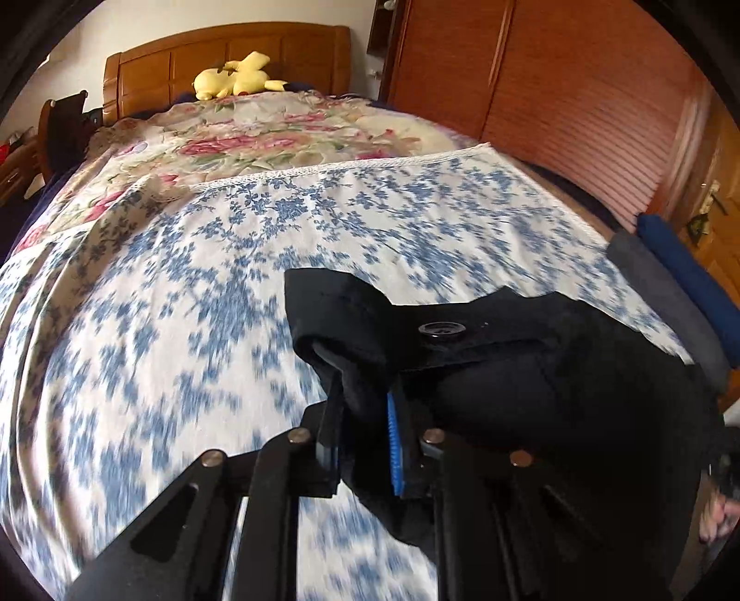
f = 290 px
closer to camera: pixel (205, 246) or the blue-flowered bedspread located at (161, 324)?

The blue-flowered bedspread located at (161, 324).

How far back from the lens is pixel (258, 432), in centimeters?

About 17.1 centimeters.

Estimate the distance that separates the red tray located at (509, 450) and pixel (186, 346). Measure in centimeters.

I can't find the red tray in this picture.

